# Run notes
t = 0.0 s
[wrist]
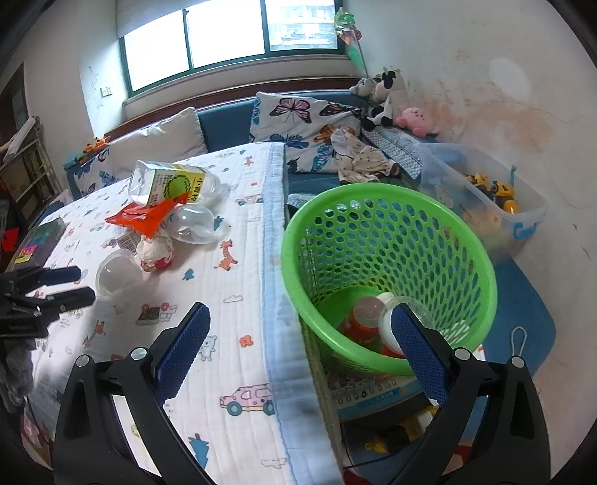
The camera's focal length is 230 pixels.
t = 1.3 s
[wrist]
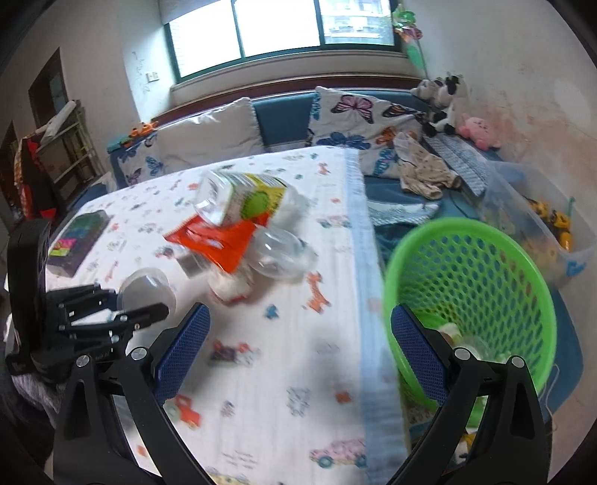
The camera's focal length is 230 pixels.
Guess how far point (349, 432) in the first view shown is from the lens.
around 318 millimeters
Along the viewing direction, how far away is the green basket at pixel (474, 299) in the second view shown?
around 317 millimeters
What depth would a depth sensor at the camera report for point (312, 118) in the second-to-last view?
around 1078 millimeters
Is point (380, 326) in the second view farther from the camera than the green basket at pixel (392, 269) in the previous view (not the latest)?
no
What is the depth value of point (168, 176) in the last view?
around 578 millimeters
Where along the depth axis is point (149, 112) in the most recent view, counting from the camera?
around 1286 millimeters
